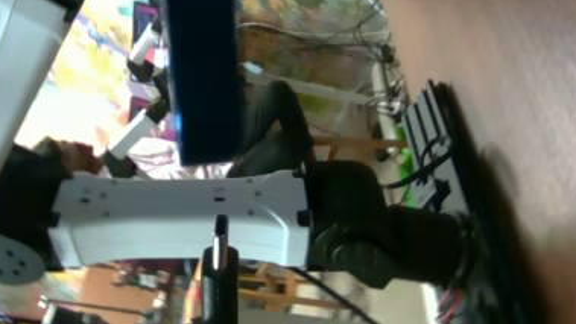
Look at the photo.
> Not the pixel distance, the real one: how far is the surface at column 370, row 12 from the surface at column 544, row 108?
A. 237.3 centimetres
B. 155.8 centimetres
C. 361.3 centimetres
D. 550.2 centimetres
A
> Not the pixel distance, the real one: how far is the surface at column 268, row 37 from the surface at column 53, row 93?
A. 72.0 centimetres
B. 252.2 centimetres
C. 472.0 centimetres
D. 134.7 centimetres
D
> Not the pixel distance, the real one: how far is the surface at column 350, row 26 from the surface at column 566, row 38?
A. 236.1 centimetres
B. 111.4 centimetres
A
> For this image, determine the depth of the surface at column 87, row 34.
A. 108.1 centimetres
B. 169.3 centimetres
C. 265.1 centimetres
C
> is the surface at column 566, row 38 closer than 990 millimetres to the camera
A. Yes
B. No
A
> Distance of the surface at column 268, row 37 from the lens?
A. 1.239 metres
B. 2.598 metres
B
